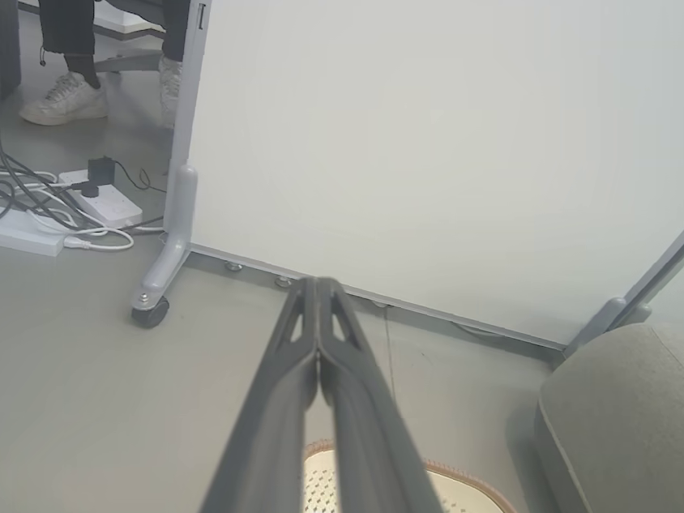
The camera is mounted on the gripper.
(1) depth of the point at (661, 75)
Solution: 25 inches.
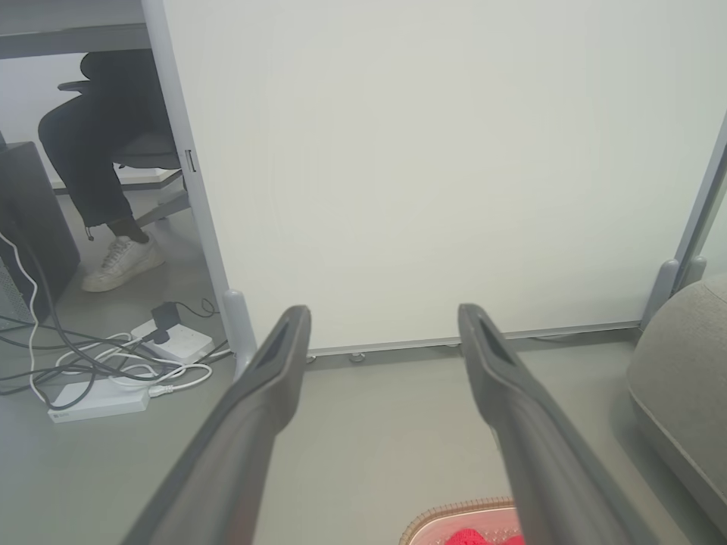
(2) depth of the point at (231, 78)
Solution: 23 inches.
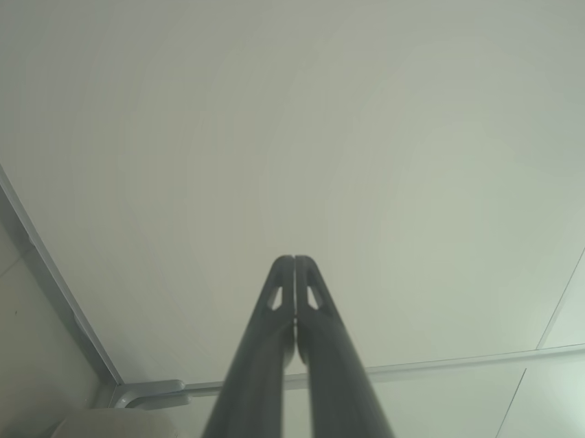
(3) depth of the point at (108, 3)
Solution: 19 inches.
